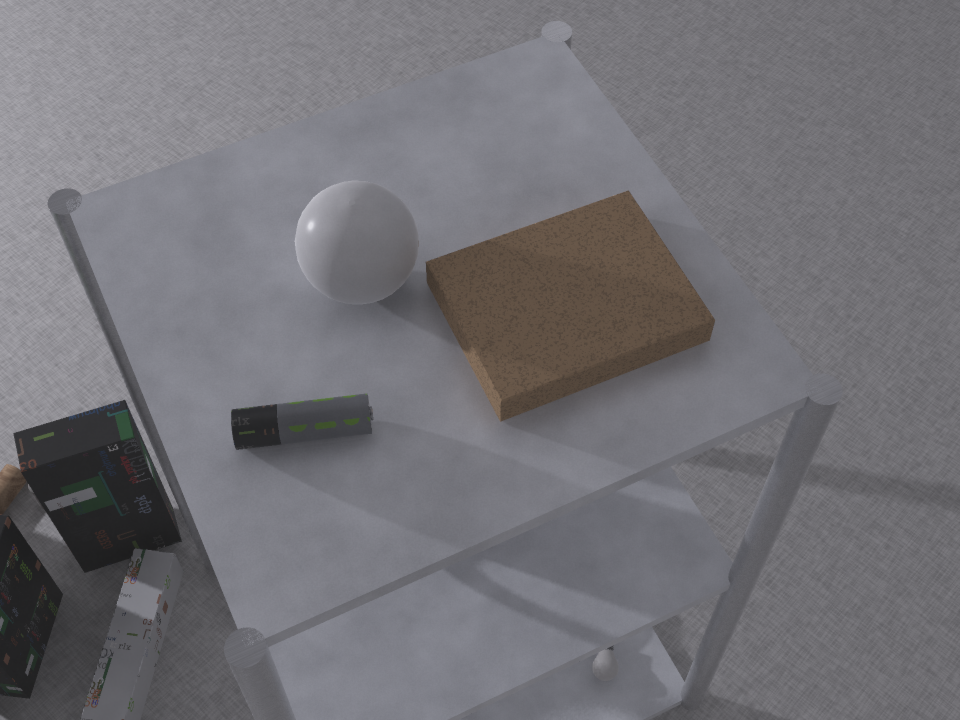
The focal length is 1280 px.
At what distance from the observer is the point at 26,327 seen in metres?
1.32

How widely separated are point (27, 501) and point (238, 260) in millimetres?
595

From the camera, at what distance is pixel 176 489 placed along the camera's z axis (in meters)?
1.04

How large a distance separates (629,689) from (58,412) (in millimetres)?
614

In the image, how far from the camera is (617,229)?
0.71 m

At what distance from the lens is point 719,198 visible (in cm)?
141.7

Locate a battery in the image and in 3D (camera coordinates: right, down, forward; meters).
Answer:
(301, 421), at (-0.090, 0.031, 0.648)

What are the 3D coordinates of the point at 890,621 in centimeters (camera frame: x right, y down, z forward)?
(36.8, 23.4, 114.8)

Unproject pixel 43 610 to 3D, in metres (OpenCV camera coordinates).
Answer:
(-0.381, 0.219, 1.117)

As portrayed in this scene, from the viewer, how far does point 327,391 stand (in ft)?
2.23

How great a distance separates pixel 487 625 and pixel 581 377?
270mm

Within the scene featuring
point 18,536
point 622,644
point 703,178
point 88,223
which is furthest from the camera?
point 703,178

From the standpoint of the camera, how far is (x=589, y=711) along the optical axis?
3.580ft

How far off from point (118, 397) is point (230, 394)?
0.64 meters

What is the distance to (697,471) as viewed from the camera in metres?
1.23

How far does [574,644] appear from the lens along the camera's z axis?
2.834ft

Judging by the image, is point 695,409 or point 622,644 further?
point 622,644

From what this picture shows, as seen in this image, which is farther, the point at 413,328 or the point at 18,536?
the point at 18,536
